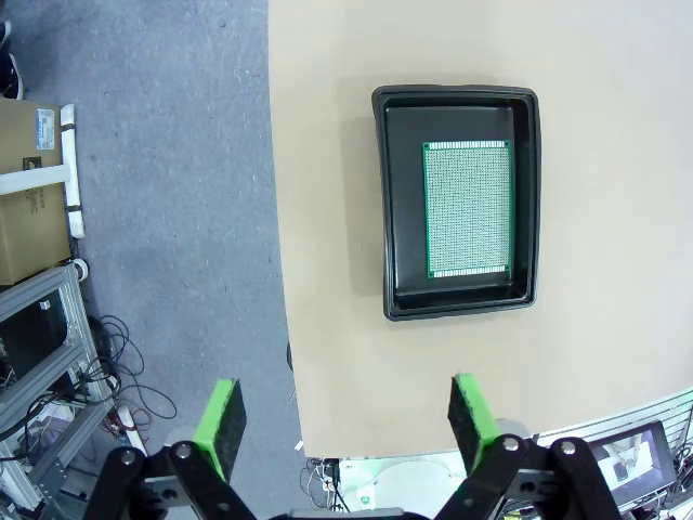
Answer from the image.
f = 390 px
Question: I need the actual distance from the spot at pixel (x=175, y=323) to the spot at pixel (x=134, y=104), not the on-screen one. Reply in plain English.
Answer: The spot at pixel (x=175, y=323) and the spot at pixel (x=134, y=104) are 0.790m apart.

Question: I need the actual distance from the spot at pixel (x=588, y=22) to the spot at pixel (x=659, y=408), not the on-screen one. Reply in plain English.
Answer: The spot at pixel (x=588, y=22) and the spot at pixel (x=659, y=408) are 0.743m apart.

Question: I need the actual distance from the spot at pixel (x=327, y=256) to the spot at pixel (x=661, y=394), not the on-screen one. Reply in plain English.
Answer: The spot at pixel (x=327, y=256) and the spot at pixel (x=661, y=394) are 0.506m apart.

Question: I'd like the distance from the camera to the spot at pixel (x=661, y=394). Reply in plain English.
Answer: The z-distance from the camera to the spot at pixel (x=661, y=394) is 0.401m.

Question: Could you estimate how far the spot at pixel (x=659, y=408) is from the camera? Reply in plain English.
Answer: Measured from the camera, the spot at pixel (x=659, y=408) is 0.579m away.

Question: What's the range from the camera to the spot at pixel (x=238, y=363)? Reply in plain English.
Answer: The camera sees the spot at pixel (x=238, y=363) at a depth of 1.373m.

